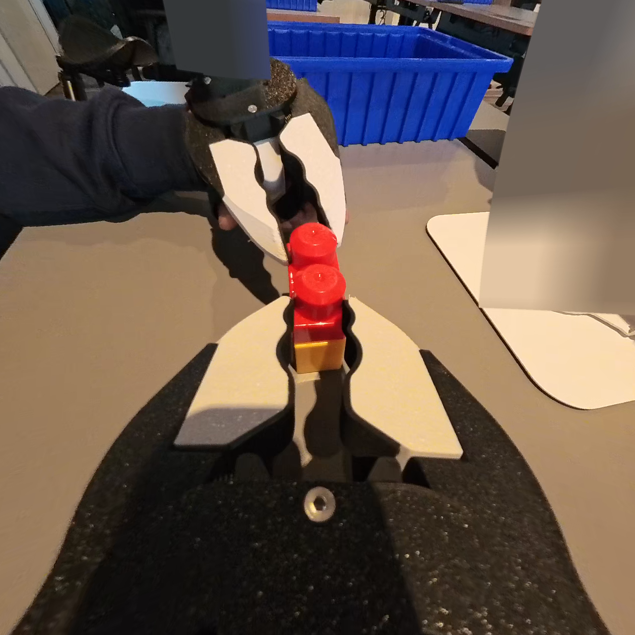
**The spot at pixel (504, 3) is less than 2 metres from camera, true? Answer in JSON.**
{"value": false}

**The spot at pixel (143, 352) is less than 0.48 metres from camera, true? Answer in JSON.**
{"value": true}

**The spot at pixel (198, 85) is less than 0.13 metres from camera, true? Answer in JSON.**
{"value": false}

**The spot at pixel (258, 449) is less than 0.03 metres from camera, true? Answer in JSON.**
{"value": false}

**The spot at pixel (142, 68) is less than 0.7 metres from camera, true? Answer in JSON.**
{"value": false}

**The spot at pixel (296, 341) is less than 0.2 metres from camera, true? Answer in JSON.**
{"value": true}

